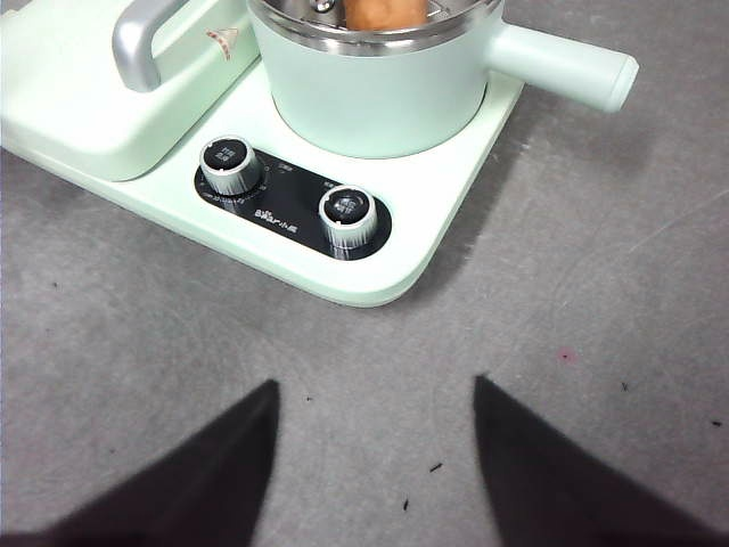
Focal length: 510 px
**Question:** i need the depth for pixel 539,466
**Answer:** 8.1 centimetres

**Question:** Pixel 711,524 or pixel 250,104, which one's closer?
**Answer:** Pixel 711,524

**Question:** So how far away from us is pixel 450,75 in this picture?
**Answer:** 29.4 centimetres

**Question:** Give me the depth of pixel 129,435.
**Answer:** 30.9 centimetres

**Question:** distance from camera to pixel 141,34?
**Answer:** 30.5 centimetres

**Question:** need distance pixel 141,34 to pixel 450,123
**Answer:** 19.3 centimetres

